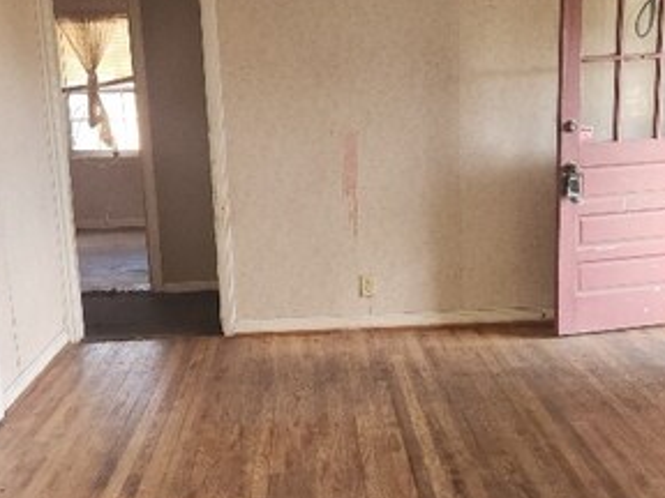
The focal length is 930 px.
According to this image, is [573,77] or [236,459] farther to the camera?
[573,77]

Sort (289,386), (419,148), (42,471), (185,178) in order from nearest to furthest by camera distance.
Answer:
1. (42,471)
2. (289,386)
3. (419,148)
4. (185,178)

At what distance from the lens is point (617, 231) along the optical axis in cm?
494

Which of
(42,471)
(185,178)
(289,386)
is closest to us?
(42,471)

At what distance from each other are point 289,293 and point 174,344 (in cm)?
71

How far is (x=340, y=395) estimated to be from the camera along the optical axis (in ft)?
13.9

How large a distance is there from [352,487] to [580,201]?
2328 mm

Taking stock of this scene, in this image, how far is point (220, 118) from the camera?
5.16 metres

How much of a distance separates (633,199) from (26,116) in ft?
10.4

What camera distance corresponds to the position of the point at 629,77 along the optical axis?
496 centimetres

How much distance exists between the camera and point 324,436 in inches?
146

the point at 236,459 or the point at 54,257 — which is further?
the point at 54,257

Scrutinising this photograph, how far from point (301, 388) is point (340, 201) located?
1.31 metres

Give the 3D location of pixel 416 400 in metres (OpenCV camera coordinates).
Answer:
(0.38, 0.68, 4.11)

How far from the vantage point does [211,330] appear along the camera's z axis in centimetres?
549

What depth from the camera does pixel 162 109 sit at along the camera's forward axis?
6613 mm

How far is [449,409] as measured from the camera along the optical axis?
3.98 metres

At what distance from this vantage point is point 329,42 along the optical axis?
5.14 metres

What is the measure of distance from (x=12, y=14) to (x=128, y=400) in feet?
6.57

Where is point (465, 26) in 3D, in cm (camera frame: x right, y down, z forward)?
(72, -121, 512)

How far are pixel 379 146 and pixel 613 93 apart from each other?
50.3 inches

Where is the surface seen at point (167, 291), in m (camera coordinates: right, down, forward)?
(-1.17, 0.31, 6.62)

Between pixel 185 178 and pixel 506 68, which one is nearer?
pixel 506 68
